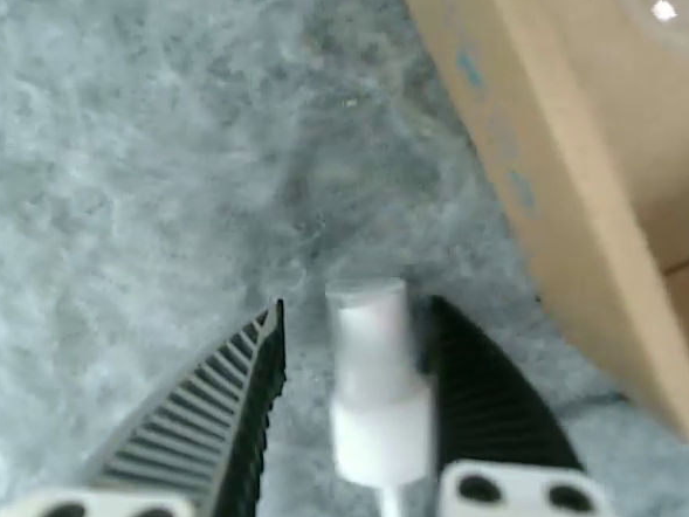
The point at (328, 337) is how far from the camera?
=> ~130 mm
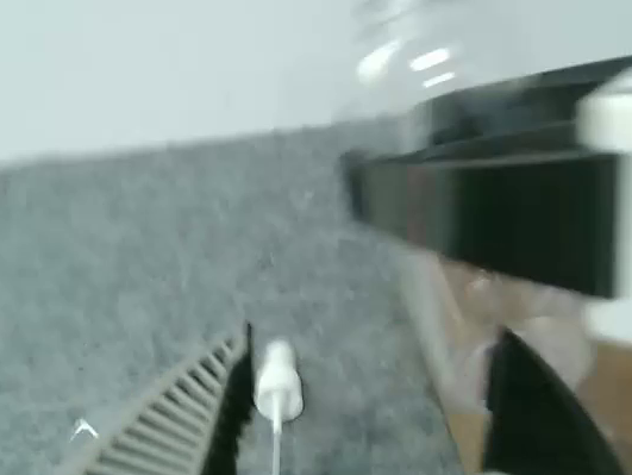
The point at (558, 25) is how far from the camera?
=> ~540 mm
